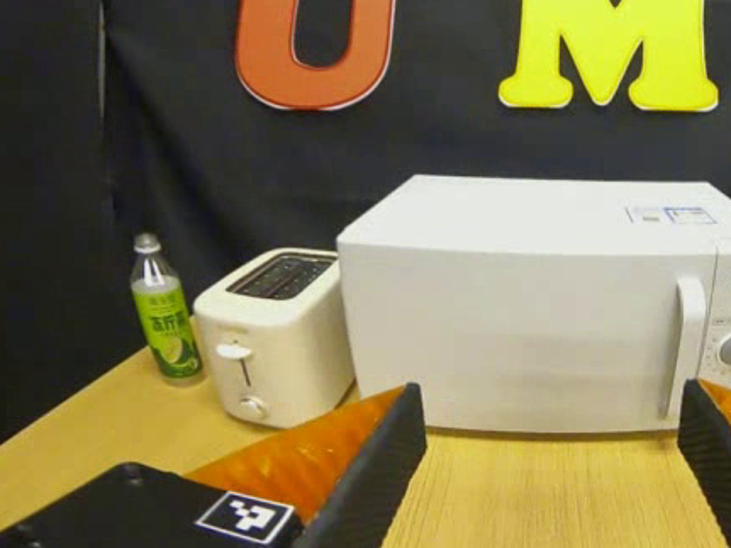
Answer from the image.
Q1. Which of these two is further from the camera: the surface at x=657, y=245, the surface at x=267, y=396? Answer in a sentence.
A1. The surface at x=267, y=396 is more distant.

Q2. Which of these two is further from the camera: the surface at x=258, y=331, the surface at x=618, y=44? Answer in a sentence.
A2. The surface at x=618, y=44 is more distant.

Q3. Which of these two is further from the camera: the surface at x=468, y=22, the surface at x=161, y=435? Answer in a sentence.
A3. The surface at x=468, y=22 is more distant.

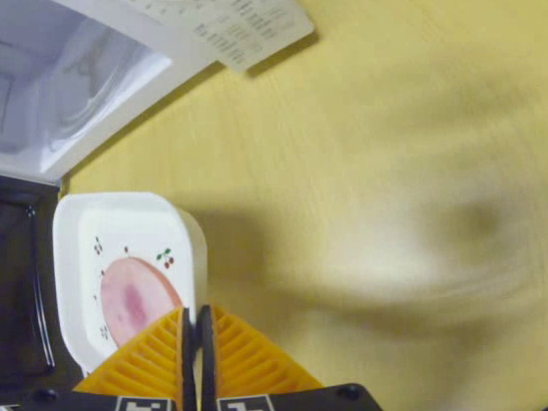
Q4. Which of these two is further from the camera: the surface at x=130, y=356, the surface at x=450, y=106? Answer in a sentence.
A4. The surface at x=450, y=106 is more distant.

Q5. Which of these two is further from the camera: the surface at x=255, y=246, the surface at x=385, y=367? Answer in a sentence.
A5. The surface at x=255, y=246 is more distant.

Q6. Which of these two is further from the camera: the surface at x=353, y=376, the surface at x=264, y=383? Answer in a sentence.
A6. The surface at x=353, y=376 is more distant.

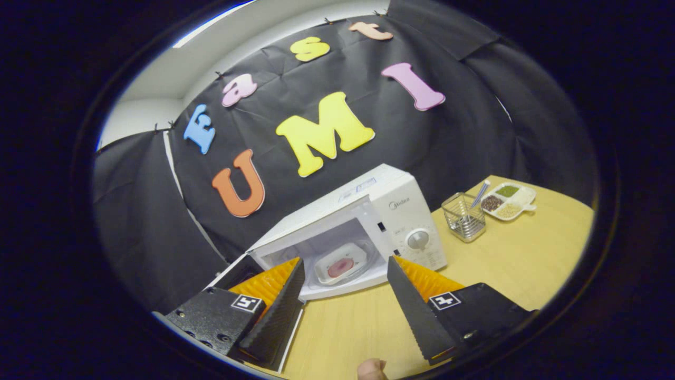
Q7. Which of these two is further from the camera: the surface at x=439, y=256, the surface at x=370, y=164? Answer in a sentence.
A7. The surface at x=370, y=164 is more distant.

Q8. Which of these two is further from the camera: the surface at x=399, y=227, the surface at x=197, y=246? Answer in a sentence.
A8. The surface at x=197, y=246 is more distant.

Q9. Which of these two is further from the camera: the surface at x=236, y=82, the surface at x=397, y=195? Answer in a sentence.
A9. The surface at x=236, y=82 is more distant.

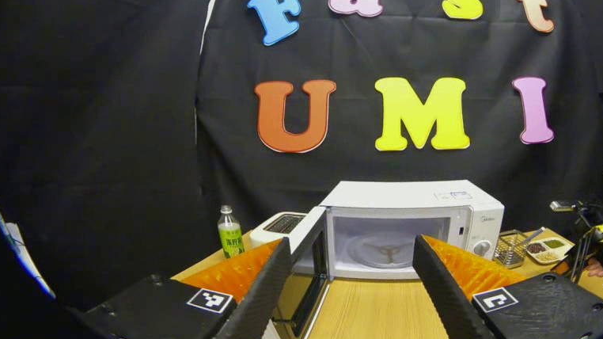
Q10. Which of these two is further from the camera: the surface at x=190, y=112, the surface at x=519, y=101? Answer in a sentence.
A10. The surface at x=190, y=112 is more distant.

